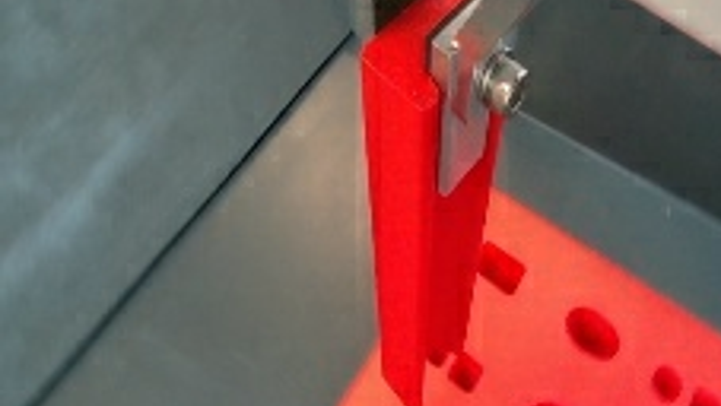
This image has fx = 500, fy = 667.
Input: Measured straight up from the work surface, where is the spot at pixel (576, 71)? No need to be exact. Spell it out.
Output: five centimetres
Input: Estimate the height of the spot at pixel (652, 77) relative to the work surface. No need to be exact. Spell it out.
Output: seven centimetres
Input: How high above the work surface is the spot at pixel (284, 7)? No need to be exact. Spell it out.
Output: five centimetres
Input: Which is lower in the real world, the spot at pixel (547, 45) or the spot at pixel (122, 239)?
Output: the spot at pixel (122, 239)
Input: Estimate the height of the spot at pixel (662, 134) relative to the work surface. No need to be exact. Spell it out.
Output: four centimetres
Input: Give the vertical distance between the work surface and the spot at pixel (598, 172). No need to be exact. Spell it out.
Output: zero centimetres
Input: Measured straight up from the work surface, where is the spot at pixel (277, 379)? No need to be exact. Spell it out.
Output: zero centimetres
